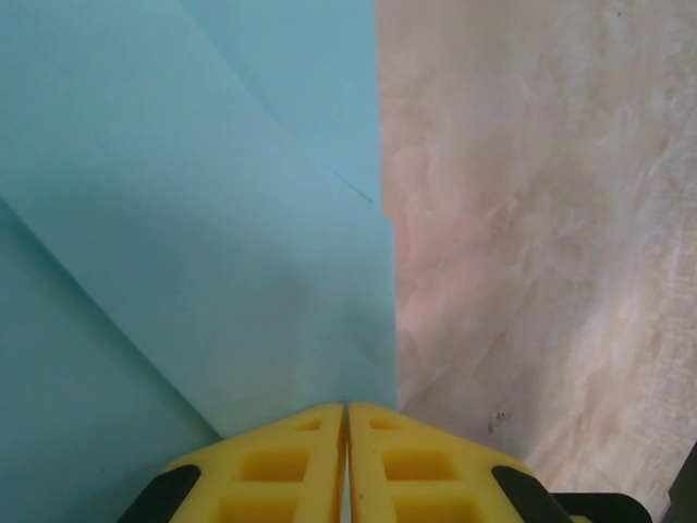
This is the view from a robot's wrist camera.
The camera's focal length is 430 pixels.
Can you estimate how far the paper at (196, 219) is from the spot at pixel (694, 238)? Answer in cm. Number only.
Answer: 32.0
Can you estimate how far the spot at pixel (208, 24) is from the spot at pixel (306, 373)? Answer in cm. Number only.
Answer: 6.5
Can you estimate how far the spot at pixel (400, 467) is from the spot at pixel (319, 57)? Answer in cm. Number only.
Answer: 7.5
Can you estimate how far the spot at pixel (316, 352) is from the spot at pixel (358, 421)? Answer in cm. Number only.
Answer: 1.7
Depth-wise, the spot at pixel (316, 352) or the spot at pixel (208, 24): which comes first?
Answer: spot at pixel (208, 24)
